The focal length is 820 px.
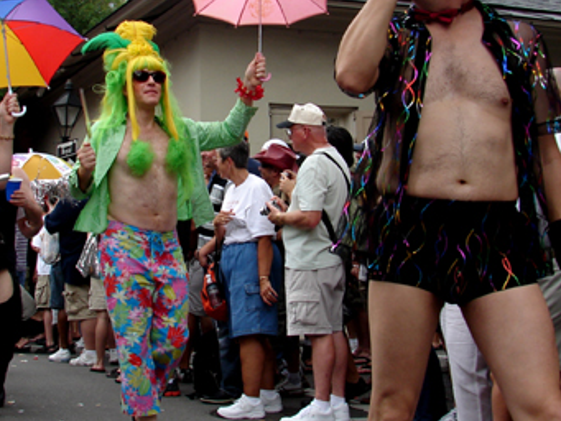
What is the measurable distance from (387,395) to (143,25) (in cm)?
305

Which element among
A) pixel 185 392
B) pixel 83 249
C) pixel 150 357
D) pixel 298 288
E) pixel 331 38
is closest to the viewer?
pixel 150 357

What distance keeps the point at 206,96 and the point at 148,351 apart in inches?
351

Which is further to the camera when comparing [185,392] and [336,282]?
[185,392]

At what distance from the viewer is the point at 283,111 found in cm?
1339

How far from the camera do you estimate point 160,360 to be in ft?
14.8

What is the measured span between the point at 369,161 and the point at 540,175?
1.72 ft

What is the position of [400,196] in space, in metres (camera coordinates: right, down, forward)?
(0.36, -0.04, 2.53)

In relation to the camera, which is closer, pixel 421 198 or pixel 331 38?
pixel 421 198

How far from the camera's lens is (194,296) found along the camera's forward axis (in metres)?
6.98

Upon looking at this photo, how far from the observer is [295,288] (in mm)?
5668

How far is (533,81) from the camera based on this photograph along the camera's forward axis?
8.63 feet

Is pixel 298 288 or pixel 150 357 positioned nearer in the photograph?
pixel 150 357

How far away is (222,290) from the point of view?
635 cm

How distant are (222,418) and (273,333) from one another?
698 millimetres

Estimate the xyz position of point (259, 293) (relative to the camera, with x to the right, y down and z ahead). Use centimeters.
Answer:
(-16, 60, 605)

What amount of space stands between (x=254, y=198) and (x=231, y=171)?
0.30 m

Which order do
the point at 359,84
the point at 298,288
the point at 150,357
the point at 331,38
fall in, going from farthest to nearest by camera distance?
the point at 331,38 → the point at 298,288 → the point at 150,357 → the point at 359,84

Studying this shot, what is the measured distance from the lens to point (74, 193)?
4578 mm

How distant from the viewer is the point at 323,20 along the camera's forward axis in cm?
1324

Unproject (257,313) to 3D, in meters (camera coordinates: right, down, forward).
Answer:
(-0.17, 0.73, 5.95)

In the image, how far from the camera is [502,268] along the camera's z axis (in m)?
2.48

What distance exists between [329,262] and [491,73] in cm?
318
